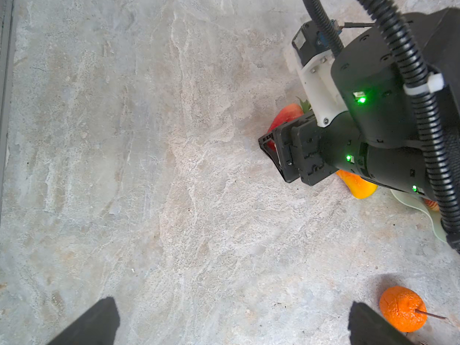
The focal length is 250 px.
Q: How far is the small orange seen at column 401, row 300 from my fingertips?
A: 32.2 centimetres.
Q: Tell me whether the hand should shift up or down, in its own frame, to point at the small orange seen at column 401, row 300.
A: Down.
